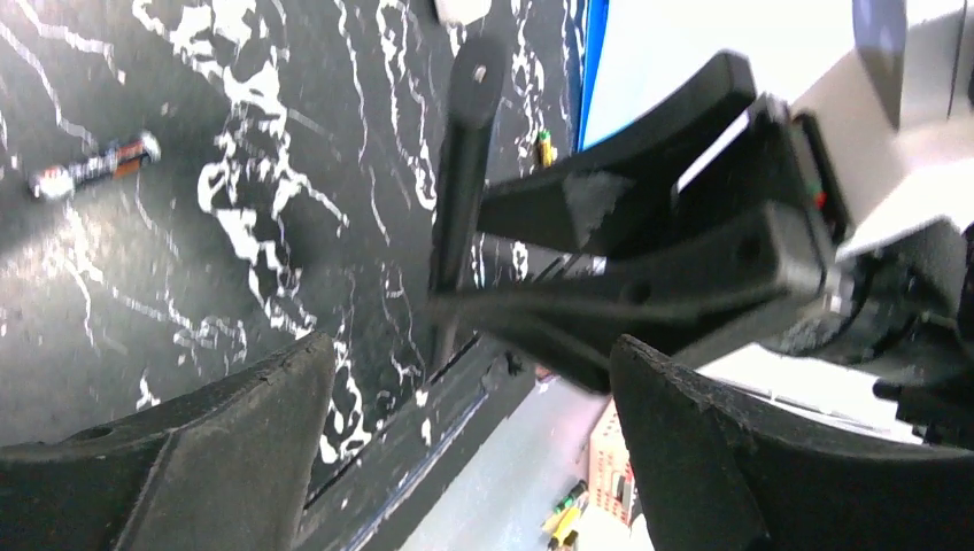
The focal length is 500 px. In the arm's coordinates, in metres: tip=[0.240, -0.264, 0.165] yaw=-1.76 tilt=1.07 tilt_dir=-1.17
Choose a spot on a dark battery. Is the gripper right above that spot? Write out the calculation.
Dark battery: at (59, 180)
Where the gripper would land: (198, 254)
Gap right in the image ≈ -0.045 m
Gap up in the image ≈ 0.040 m
Image right, in the arm's axes = (cos(yaw), sin(yaw)) = (cos(-1.76), sin(-1.76)) = (-0.188, -0.982)
Image up, in the arm's axes = (-sin(yaw), cos(yaw)) = (0.982, -0.188)
Move = gap right × image right + gap up × image up = -0.045 × (-0.188, -0.982) + 0.040 × (0.982, -0.188) = (0.048, 0.037) m
New position = tip + move = (0.240, -0.264) + (0.048, 0.037) = (0.288, -0.227) m
Length of the move = √(0.048² + 0.037²) = 0.061 m
Lined up (within 0.02 m)? 0.061 ≥ 0.02, so no
